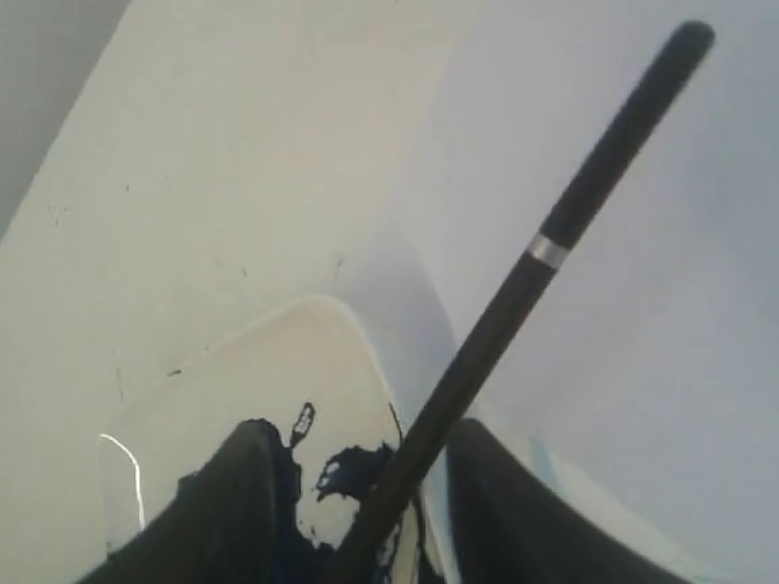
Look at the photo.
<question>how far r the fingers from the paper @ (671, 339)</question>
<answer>Estimated at 10.7 cm.</answer>
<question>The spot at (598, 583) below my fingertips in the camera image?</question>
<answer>Yes.</answer>
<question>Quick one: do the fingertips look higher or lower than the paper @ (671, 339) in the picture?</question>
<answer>The fingertips are lower in the picture.</answer>
